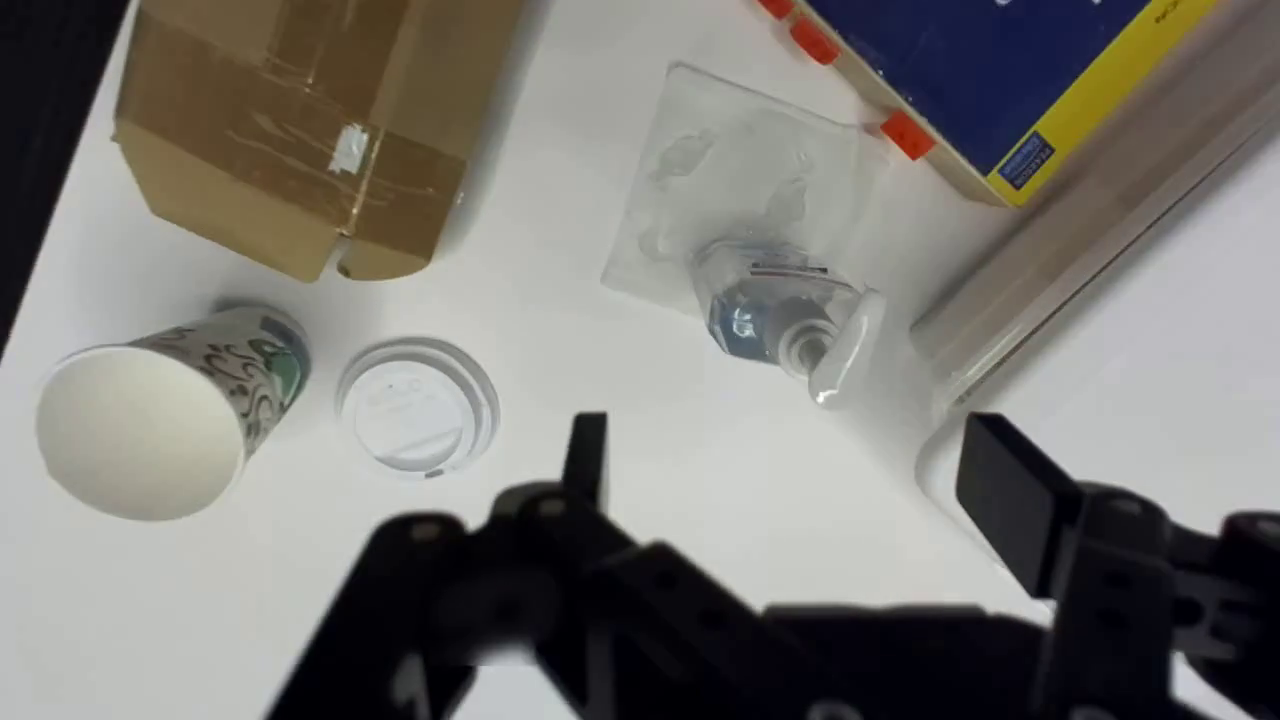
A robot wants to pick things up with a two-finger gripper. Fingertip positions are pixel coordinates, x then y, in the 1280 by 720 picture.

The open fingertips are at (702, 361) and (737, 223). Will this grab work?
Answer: No

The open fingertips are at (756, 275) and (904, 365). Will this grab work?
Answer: Yes

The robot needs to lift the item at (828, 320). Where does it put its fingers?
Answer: [[802, 399], [844, 253]]

